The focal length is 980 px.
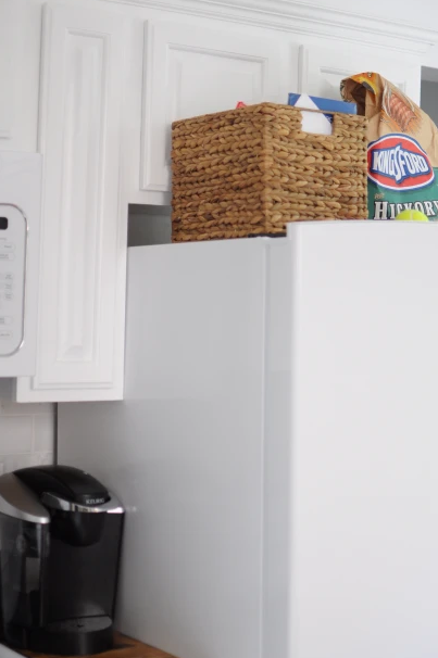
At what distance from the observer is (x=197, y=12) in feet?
6.58

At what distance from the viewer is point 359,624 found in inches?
62.7

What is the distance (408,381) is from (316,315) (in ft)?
0.68

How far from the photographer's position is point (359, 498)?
5.24 feet

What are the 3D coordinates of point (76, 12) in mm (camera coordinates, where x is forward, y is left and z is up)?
(1896, 270, 602)

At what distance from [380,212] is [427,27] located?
72 cm

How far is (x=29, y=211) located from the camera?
1.76 metres

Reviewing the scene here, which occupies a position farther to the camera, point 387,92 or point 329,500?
point 387,92

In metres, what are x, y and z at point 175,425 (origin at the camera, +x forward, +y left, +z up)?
(1.82, 0.08, -0.18)

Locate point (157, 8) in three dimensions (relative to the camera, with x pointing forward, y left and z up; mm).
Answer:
(1968, 122, 634)

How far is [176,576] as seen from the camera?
180 centimetres

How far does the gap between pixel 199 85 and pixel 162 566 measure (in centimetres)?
96

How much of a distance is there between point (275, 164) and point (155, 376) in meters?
0.46

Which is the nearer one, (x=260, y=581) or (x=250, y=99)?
(x=260, y=581)

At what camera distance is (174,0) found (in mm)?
1972

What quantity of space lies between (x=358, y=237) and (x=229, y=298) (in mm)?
245

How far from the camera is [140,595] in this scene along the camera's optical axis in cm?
192

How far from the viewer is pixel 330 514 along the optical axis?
1572 mm

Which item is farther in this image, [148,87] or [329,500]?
[148,87]

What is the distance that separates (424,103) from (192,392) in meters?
1.45

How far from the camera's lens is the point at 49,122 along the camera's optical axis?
186 cm
